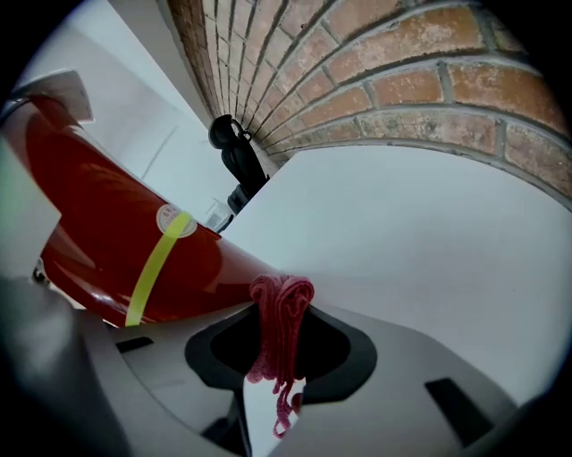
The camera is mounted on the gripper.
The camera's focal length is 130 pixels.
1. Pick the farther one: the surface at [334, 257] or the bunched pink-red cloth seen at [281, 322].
The surface at [334, 257]
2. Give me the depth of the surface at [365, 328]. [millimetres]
About 107 mm
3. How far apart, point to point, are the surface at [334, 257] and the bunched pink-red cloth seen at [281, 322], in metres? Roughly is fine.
About 0.11 m
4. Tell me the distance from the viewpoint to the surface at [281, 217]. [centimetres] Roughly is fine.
About 30 cm
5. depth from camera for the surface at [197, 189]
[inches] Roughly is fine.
About 86 in
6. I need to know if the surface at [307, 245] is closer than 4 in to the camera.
Nope
